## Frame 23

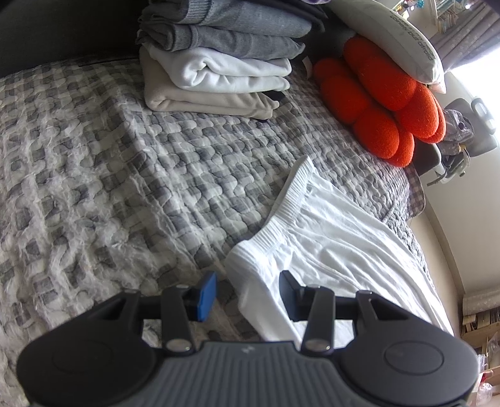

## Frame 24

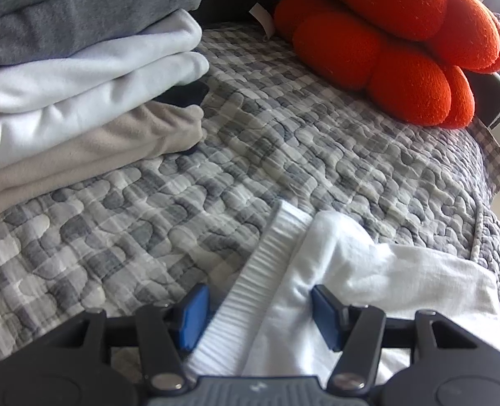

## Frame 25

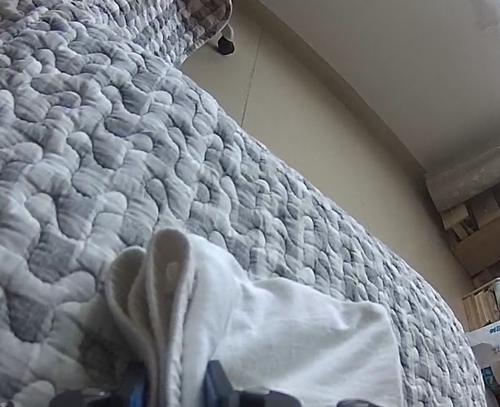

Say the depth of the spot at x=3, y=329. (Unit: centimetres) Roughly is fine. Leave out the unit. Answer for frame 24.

11

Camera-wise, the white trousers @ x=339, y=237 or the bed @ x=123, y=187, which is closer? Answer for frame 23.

bed

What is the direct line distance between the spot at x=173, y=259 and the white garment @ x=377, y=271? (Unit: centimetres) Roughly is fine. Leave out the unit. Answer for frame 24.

11

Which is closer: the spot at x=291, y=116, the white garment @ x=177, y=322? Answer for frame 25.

white garment @ x=177, y=322

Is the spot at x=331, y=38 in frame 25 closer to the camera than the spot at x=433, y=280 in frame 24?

no

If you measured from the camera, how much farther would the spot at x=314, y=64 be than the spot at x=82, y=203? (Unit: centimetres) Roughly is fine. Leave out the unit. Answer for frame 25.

197

